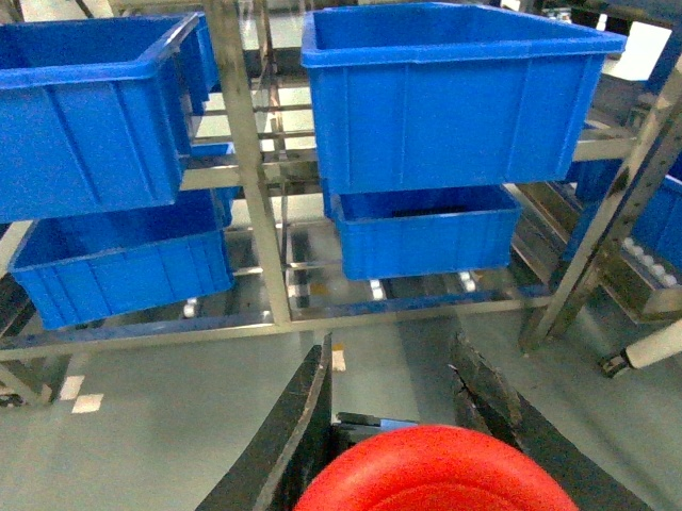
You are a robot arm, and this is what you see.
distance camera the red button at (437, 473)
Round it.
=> 6 centimeters from the camera.
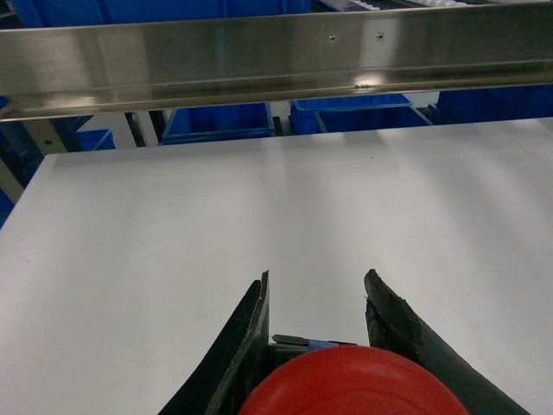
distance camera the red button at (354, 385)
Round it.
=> 6 centimeters from the camera.
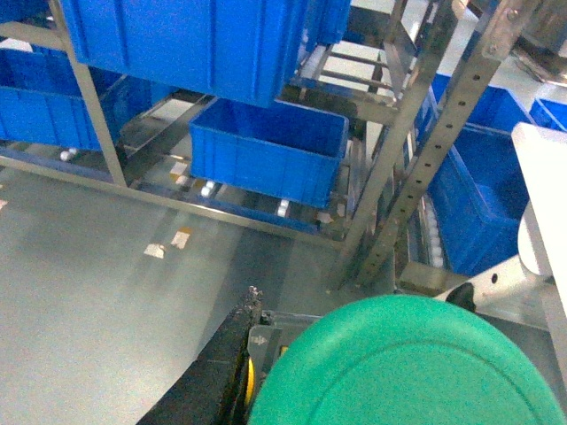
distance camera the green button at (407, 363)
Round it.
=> 7 centimeters from the camera.
